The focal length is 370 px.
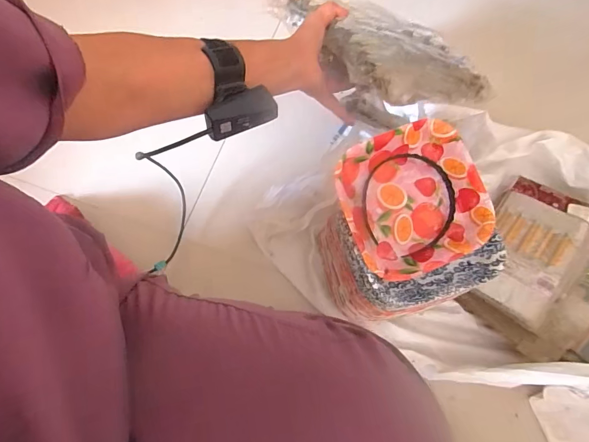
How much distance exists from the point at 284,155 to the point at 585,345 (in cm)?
55.5

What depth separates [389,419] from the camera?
18.0 cm

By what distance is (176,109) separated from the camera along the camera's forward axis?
347 millimetres

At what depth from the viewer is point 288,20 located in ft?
1.706

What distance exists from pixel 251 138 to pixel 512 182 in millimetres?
495

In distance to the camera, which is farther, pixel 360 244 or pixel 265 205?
pixel 265 205

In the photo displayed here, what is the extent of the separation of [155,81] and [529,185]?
662 mm

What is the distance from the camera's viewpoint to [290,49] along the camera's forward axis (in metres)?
0.427

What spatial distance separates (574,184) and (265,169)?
0.555m

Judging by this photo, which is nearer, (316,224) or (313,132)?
(316,224)

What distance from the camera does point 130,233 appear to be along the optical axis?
24.85 inches

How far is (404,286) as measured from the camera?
1.556ft

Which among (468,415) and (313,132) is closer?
(468,415)

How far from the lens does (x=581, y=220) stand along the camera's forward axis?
25.52 inches

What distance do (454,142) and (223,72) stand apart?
1.006 feet

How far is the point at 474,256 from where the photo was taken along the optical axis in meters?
0.491

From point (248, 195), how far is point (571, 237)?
0.535 meters

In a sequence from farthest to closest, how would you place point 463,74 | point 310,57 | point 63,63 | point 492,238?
point 463,74, point 492,238, point 310,57, point 63,63

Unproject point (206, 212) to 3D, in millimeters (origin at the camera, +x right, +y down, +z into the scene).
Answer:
(-163, -17, 670)

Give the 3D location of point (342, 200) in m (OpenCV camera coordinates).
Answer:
(0.056, -0.025, 0.456)

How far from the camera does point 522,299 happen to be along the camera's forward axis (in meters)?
0.589

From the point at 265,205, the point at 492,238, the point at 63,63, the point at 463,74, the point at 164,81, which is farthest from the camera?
the point at 265,205

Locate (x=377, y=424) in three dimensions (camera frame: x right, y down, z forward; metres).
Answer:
(0.039, 0.096, 0.179)
